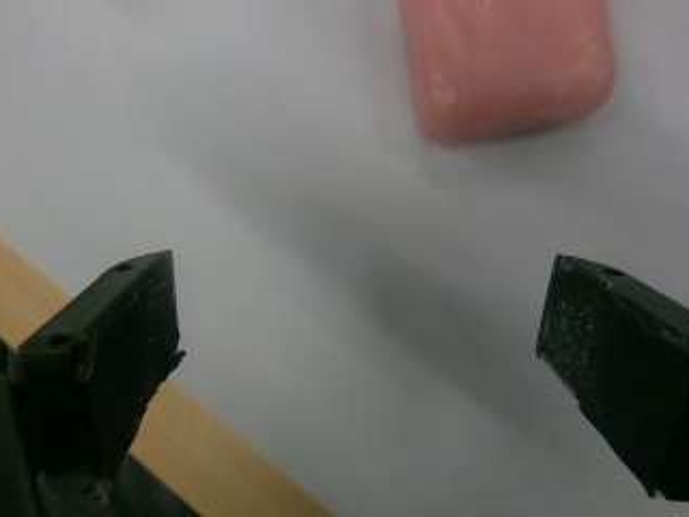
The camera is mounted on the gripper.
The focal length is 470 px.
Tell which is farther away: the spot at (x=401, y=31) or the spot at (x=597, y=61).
I think the spot at (x=401, y=31).
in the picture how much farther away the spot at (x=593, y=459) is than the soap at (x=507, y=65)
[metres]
It's 0.030 m deeper.
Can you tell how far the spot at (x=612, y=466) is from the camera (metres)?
Somewhere near 0.160 m.
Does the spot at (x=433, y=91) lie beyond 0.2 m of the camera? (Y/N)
N
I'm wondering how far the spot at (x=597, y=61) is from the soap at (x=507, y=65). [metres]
0.023 m or so.
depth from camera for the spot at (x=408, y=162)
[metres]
It's roughly 0.163 m from the lens.
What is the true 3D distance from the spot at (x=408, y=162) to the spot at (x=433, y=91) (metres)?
Roughly 0.032 m.
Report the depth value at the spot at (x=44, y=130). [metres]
0.177 m.
